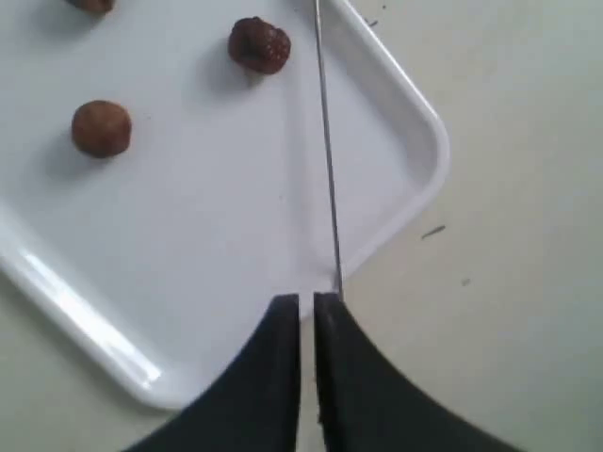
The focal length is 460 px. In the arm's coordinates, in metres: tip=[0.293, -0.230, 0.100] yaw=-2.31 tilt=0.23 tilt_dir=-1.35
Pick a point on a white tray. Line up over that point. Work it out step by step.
White tray: at (155, 251)
Spot straight below the gripper: (273, 230)
Gap right in the picture ≈ -0.056 m
Gap up in the picture ≈ -0.009 m
Picture right, in the arm's axes = (cos(yaw), sin(yaw)) = (cos(-2.31), sin(-2.31)) = (-0.674, -0.739)
Picture up, in the arm's axes = (-sin(yaw), cos(yaw)) = (0.739, -0.674)
Move = gap right × picture right + gap up × picture up = -0.056 × (-0.674, -0.739) + (-0.009) × (0.739, -0.674) = (0.031, 0.047) m
Target = tip + move = (0.293, -0.230) + (0.031, 0.047) = (0.324, -0.183) m
Distance to move = √(0.031² + 0.047²) = 0.056 m
Lined up already (within 0.02 m)? 0.056 ≥ 0.02, so no
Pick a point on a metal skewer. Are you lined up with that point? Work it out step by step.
Metal skewer: at (317, 24)
Spot straight below the gripper: (273, 230)
Gap right in the picture ≈ 0.022 m
Gap up in the picture ≈ 0.098 m
Picture right, in the arm's axes = (cos(yaw), sin(yaw)) = (cos(-2.31), sin(-2.31)) = (-0.674, -0.739)
Picture up, in the arm's axes = (-sin(yaw), cos(yaw)) = (0.739, -0.674)
Move = gap right × picture right + gap up × picture up = 0.022 × (-0.674, -0.739) + 0.098 × (0.739, -0.674) = (0.058, -0.082) m
Target = tip + move = (0.293, -0.230) + (0.058, -0.082) = (0.351, -0.312) m
Distance to move = √(0.058² + (-0.082)²) = 0.100 m
Lined up (within 0.02 m)? 0.100 ≥ 0.02, so no
